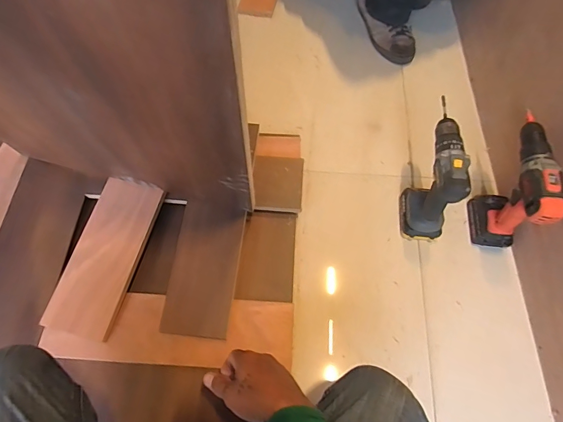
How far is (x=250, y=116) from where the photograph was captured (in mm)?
961

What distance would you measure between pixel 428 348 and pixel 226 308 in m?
0.391

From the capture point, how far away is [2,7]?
36.3 centimetres

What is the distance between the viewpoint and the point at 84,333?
690 mm

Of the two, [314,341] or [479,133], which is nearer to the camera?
[314,341]

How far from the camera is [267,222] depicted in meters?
0.830

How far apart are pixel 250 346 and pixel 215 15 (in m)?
0.564

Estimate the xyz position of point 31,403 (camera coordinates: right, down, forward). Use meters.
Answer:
(-0.288, 0.222, 0.442)

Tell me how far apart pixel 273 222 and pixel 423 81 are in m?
0.557

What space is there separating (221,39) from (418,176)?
0.695 m

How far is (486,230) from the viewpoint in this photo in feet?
2.626

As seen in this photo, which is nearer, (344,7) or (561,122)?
(561,122)

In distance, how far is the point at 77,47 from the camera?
0.392 meters

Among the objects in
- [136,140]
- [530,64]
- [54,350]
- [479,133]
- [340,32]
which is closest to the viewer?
[136,140]

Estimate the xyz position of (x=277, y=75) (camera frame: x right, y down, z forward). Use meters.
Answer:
(-0.010, -0.363, 1.032)

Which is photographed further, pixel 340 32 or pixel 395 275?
pixel 340 32

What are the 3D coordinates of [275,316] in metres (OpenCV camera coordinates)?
(-0.011, 0.198, 0.721)

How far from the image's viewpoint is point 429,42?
3.573 feet

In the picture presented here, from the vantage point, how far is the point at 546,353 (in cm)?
71.1

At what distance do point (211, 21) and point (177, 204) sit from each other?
57.7 cm

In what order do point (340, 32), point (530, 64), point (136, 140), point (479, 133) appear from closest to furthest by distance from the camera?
point (136, 140)
point (530, 64)
point (479, 133)
point (340, 32)

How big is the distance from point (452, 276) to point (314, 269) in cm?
28.6

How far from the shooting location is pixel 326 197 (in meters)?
0.877
